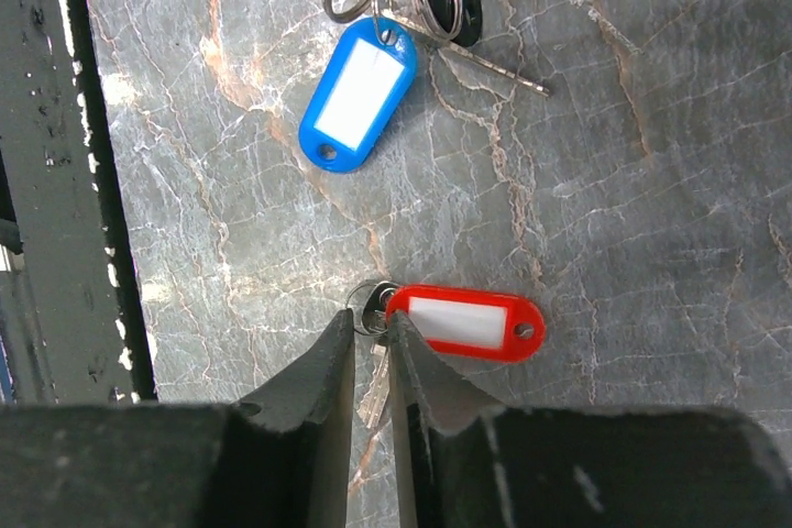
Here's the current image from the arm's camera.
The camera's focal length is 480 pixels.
gripper to the red-headed key at (483, 325): go left or go right?
Right
Determine how far the end effector tips are from the glossy tag at (370, 72). I need it in inches.
About 2.8 in
